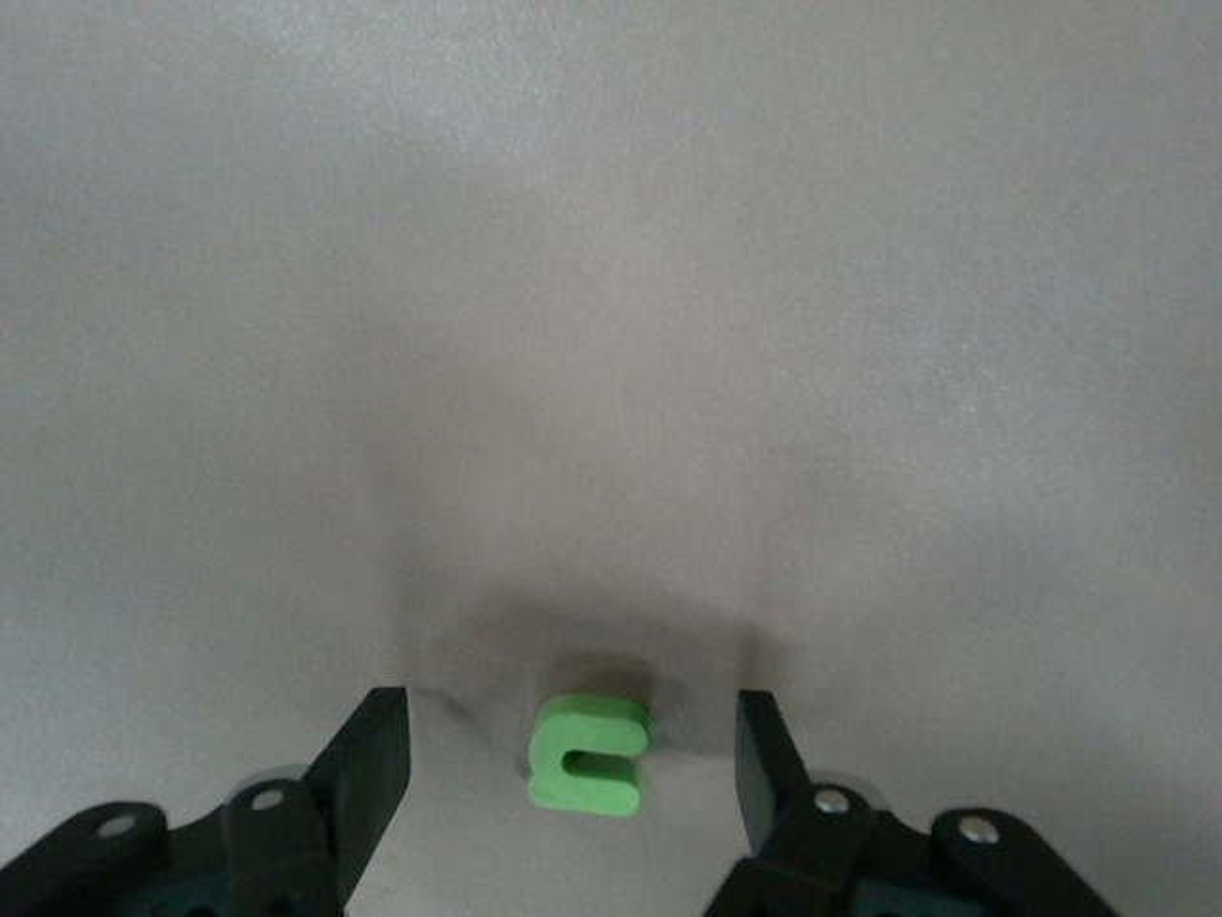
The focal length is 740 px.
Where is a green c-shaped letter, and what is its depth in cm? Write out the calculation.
Location: (587, 753)
Endpoints: (580, 812), (594, 695)
Apparent span = sqrt((594 - 580)**2 + (812 - 695)**2) = 118 px
True span ~ 2.4 cm
Depth = focal length * true span / apparent span = 740 * 2.4 / 118 = 15.1 cm
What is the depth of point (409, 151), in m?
0.13
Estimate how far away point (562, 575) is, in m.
0.15
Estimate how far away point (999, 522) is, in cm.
14.5
